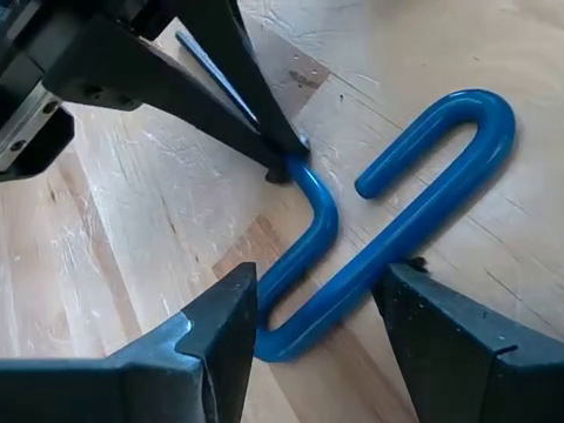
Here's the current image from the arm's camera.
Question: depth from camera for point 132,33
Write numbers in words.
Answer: Twelve centimetres

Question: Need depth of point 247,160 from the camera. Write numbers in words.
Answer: Seventeen centimetres

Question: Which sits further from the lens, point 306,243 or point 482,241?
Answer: Point 306,243

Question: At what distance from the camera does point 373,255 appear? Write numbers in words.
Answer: Eleven centimetres

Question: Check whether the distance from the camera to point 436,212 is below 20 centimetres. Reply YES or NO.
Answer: YES

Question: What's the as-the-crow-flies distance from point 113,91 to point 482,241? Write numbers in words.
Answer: Twelve centimetres

